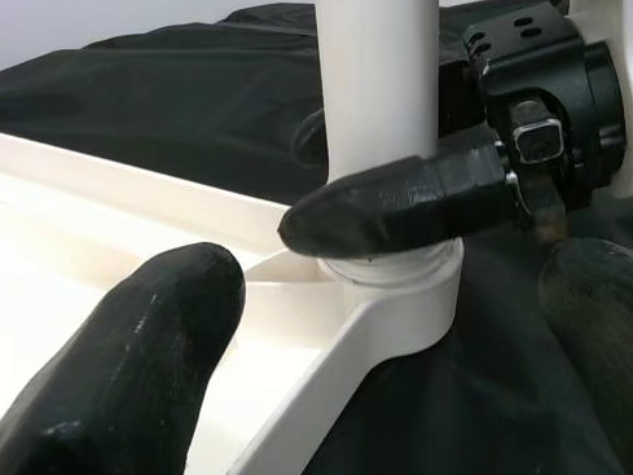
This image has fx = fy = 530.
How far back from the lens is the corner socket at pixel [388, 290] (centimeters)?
18.0 centimeters.
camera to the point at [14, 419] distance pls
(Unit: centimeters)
5.8 centimeters.
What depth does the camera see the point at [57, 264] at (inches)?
9.9 inches.
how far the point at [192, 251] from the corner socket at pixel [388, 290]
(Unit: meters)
0.103 meters.
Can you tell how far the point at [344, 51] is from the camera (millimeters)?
157 millimeters.
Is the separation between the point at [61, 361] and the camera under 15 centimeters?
Yes.
